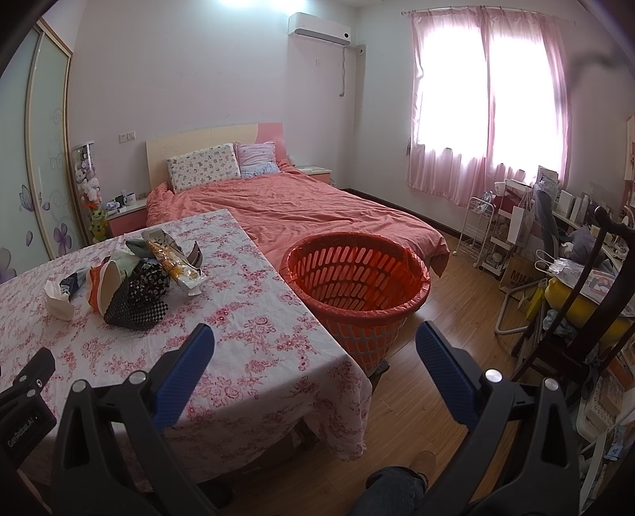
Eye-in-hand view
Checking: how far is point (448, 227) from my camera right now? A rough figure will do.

8 feet

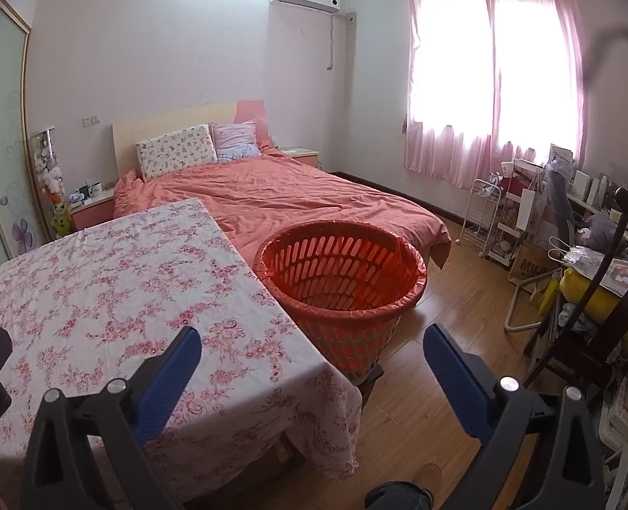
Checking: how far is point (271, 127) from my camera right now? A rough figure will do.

9 feet

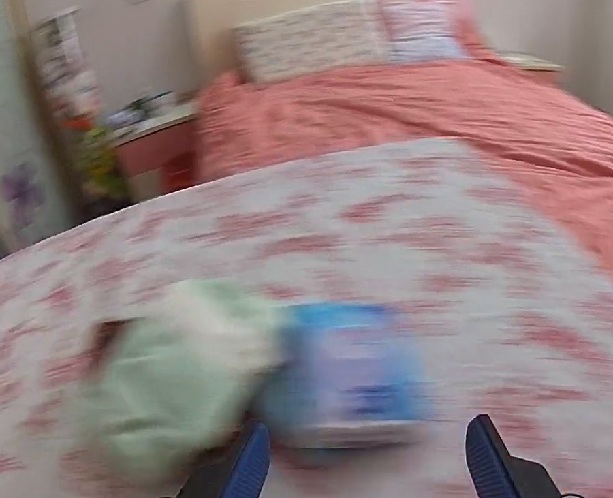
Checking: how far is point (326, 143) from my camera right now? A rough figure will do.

4 feet

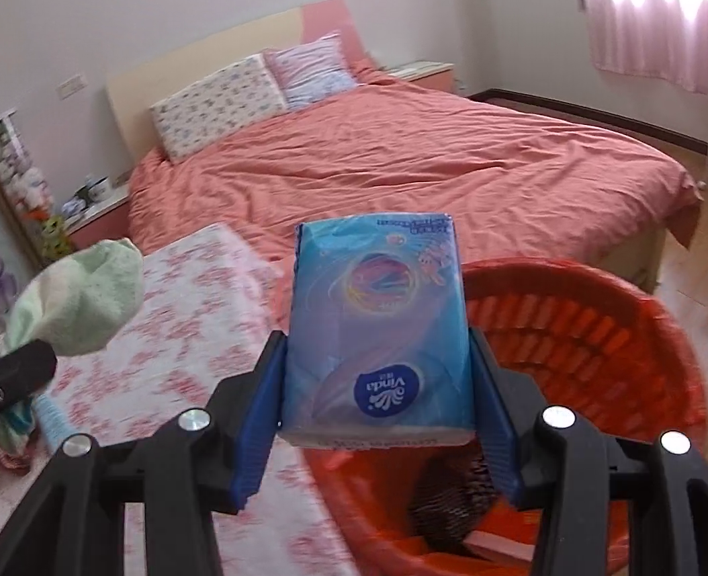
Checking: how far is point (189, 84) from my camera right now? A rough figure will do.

6 feet

